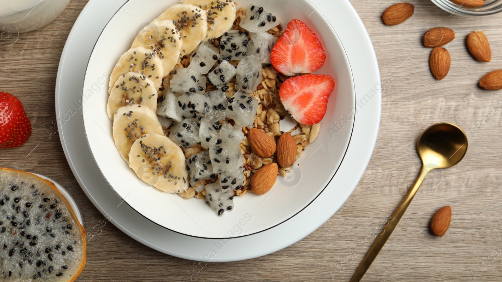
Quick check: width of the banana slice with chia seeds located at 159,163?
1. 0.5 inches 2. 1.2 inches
2.
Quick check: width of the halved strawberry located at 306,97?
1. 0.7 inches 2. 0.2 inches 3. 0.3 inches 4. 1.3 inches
4.
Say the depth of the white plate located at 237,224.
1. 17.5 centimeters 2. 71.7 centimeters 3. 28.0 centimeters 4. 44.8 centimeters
3.
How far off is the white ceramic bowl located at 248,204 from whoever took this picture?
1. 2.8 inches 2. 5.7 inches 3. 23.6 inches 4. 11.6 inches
4.
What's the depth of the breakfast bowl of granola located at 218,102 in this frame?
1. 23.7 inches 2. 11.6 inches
2.
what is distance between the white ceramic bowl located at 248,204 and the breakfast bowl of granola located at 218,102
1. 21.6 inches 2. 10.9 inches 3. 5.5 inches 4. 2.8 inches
4.
